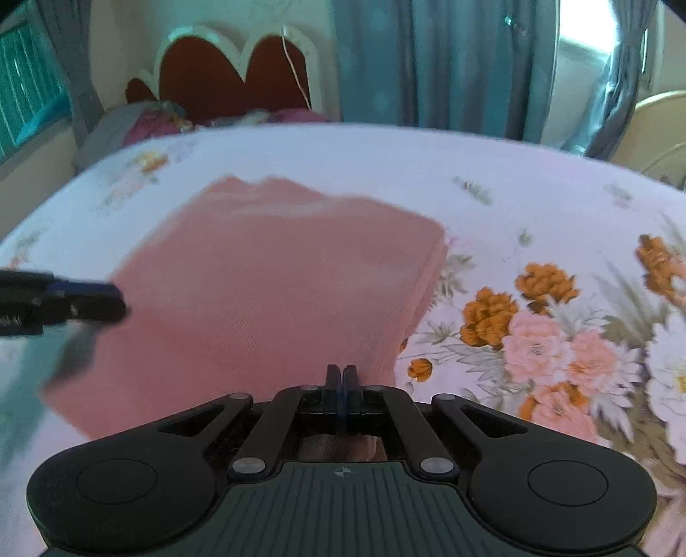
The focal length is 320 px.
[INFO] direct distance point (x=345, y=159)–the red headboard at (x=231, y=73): 130.1 cm
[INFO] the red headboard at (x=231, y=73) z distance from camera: 114.2 cm
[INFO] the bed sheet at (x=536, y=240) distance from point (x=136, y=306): 31.5 cm
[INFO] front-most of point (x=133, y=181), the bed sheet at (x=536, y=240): The bed sheet at (x=536, y=240)
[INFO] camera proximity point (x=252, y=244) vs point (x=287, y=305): Point (x=287, y=305)
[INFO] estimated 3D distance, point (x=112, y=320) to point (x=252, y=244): 11.7 cm
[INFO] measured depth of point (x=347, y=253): 20.4 cm
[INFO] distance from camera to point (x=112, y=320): 18.2 cm
